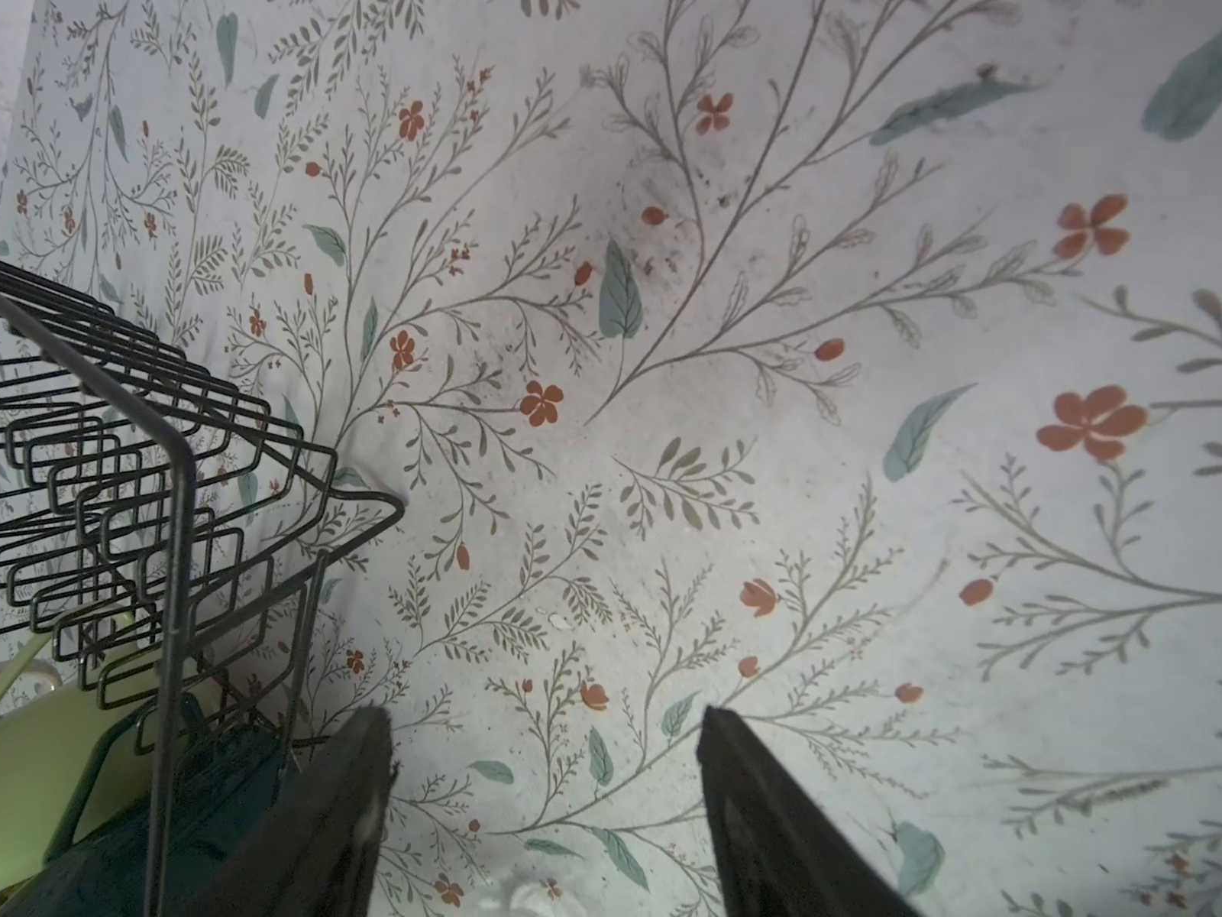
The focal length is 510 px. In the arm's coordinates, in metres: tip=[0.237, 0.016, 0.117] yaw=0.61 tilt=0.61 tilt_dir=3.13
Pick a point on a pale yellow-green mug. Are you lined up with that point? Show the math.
Pale yellow-green mug: at (15, 779)
Where the gripper would land if lowered vertically: (686, 555)
Gap right in the image ≈ -0.282 m
Gap up in the image ≈ -0.113 m
Image right, in the arm's axes = (cos(yaw), sin(yaw)) = (cos(0.61), sin(0.61)) = (0.820, 0.573)
Image up, in the arm's axes = (-sin(yaw), cos(yaw)) = (-0.573, 0.820)
Move = gap right * image right + gap up * image up = -0.282 * (0.820, 0.573) + (-0.113) * (-0.573, 0.820) = (-0.166, -0.254) m
Target = tip + move = (0.237, 0.016) + (-0.166, -0.254) = (0.071, -0.238) m
Length of the move = sqrt((-0.166)^2 + (-0.254)^2) = 0.303 m
Lined up (within 0.02 m)? 0.303 >= 0.02, so no
